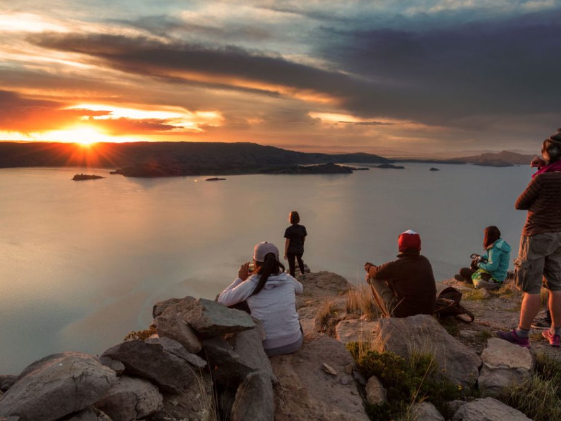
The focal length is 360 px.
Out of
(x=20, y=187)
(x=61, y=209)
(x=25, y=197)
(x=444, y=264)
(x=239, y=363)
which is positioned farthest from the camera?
(x=20, y=187)

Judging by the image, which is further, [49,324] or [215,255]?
[215,255]

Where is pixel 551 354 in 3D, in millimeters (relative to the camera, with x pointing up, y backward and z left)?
(-2057, -5290, -3859)

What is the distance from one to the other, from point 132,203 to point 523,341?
2326 inches

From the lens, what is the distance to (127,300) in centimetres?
2048

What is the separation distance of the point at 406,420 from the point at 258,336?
1.86 metres

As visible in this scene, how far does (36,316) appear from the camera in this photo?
18.6 m

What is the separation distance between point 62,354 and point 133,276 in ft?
79.0

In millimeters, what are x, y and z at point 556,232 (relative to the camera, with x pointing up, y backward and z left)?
(-293, -4880, -3619)

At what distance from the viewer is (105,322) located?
17036 mm

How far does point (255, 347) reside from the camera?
432 centimetres

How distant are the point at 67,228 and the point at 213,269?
25220 mm

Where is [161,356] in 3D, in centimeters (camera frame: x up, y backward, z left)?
(-145, -356, 118)

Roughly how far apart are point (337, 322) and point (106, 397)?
184 inches

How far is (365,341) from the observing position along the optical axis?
539cm

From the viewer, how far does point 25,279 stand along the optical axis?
2431cm

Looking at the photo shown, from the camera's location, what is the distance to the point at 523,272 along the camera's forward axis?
507 centimetres

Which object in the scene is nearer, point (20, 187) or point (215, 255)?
point (215, 255)

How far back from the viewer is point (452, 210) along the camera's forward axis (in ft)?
188

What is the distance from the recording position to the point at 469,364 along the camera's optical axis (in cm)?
501

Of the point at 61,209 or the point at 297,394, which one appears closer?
the point at 297,394

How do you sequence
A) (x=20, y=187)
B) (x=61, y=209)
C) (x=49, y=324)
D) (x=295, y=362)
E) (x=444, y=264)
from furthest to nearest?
(x=20, y=187) → (x=61, y=209) → (x=444, y=264) → (x=49, y=324) → (x=295, y=362)

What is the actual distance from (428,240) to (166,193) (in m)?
50.6
